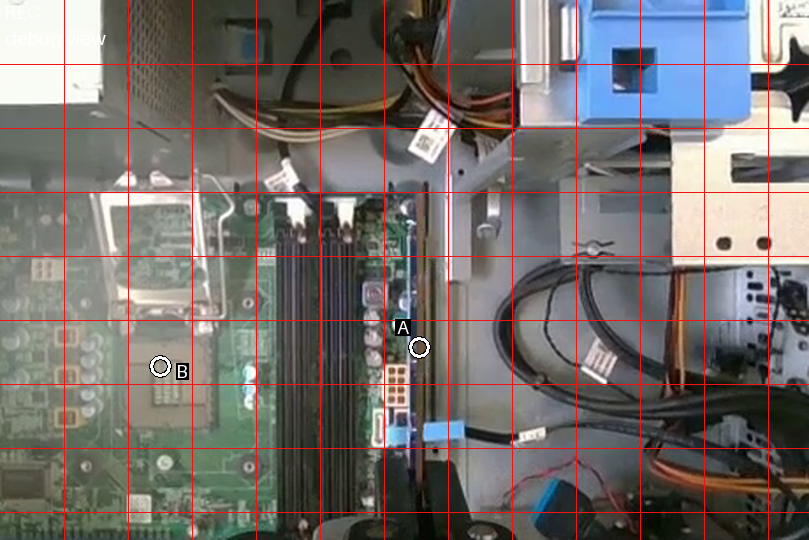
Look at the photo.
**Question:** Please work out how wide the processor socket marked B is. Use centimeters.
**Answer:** 3.9 cm

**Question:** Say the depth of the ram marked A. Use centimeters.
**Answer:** 31.3 cm

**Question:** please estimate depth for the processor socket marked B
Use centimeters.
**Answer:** 31.6 cm

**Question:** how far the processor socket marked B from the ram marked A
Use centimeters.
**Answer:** 11.8 cm

